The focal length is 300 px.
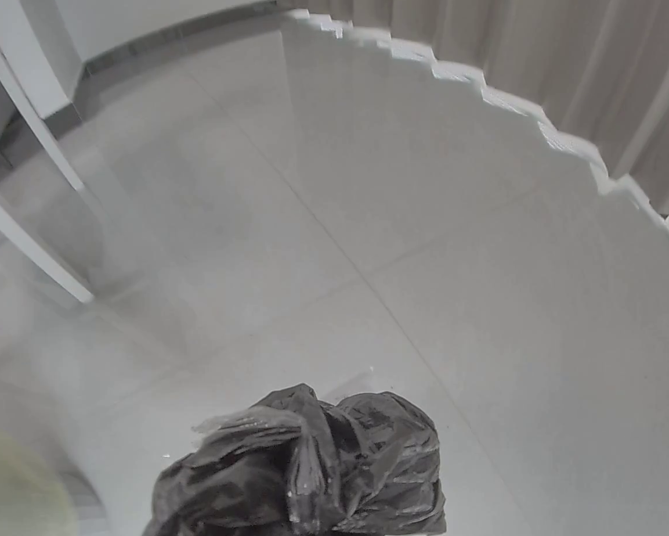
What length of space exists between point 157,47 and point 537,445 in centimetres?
218.6

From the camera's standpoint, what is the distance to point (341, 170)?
0.592 meters

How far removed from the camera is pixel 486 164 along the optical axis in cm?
62.0

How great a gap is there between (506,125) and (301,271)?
0.707m

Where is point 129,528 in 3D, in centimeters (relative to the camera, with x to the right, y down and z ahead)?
(-24.6, 31.5, 23.2)

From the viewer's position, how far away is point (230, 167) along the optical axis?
0.609m

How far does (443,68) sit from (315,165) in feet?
2.333

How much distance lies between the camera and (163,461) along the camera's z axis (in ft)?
0.972

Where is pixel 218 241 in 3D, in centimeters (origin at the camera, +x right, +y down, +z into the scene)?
(-19.5, -4.8, 48.8)

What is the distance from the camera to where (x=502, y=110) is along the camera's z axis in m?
0.788

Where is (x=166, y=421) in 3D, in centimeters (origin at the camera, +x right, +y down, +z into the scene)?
(-21.4, 19.4, 31.8)

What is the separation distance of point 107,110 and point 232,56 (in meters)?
0.549

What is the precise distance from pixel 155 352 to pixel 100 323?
13.1cm

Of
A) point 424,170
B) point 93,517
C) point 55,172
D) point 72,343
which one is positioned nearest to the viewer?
point 93,517

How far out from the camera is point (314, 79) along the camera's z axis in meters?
0.874

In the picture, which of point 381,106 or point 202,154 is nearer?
point 202,154

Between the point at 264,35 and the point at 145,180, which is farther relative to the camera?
the point at 264,35

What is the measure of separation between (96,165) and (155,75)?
674 millimetres

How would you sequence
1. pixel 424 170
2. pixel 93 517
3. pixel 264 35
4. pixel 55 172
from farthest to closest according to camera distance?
pixel 264 35 > pixel 55 172 > pixel 424 170 > pixel 93 517

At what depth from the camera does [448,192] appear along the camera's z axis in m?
0.559

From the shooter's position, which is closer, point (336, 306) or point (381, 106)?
point (336, 306)

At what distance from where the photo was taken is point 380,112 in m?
0.737

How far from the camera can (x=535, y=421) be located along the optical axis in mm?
324
